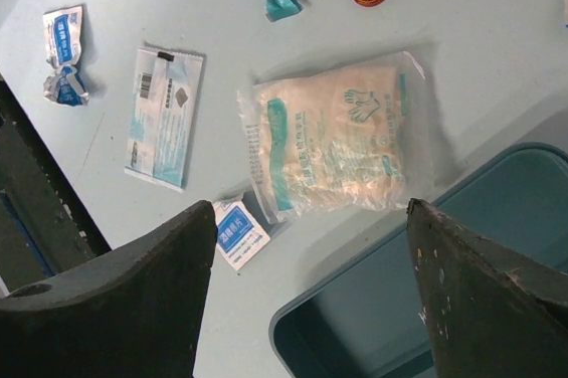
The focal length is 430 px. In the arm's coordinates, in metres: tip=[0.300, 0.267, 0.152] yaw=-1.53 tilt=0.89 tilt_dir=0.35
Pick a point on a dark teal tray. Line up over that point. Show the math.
Dark teal tray: pixel (348, 333)
Going straight down, the gripper lands at: (381, 177)
Offset right in the picture ≈ -0.028 m
Offset up in the picture ≈ -0.110 m
Picture right, in the arm's axes = (cos(yaw), sin(yaw)) = (cos(-1.53), sin(-1.53)) = (0.041, -0.999)
Picture up, in the arm's axes = (-sin(yaw), cos(yaw)) = (0.999, 0.041)
Move = offset right · picture right + offset up · picture up = -0.028 · (0.041, -0.999) + (-0.110) · (0.999, 0.041) = (-0.111, 0.023) m
Goal = tip + move = (0.300, 0.267) + (-0.111, 0.023) = (0.189, 0.290) m
Length of the move = √((-0.111)² + 0.023²) = 0.113 m
Lined up to begin with (within 0.02 m)? 0.113 ≥ 0.02, so no
